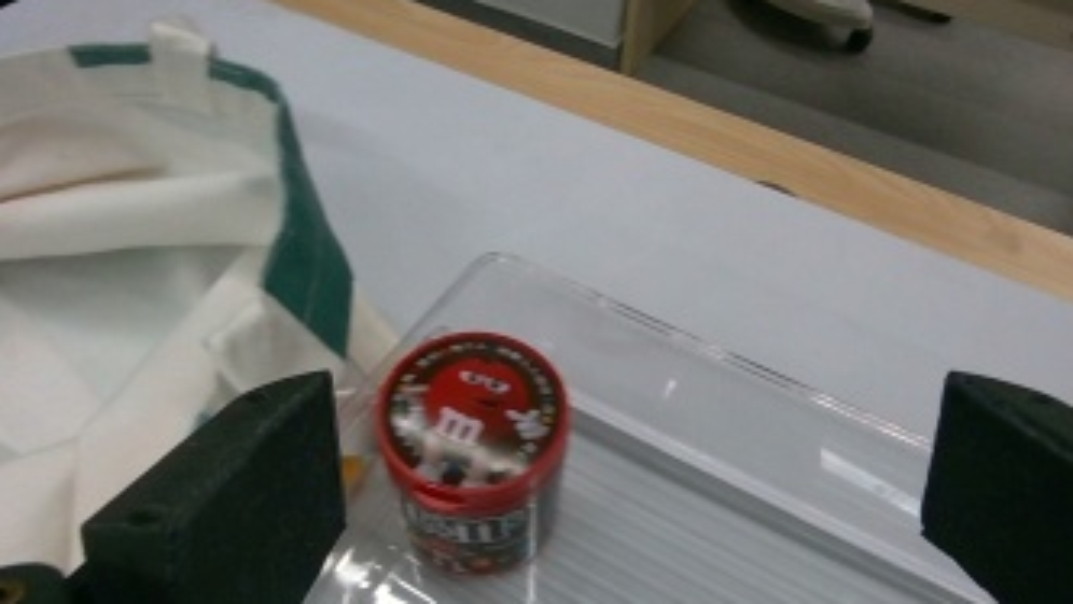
will need to grip the round candy tin at (473,415), how wide is it
2.3 inches
Compute the real length of the round candy tin at (473,415).
3.5 inches
how far away is the round candy tin at (473,415) from the camera in this shot
9.0 inches
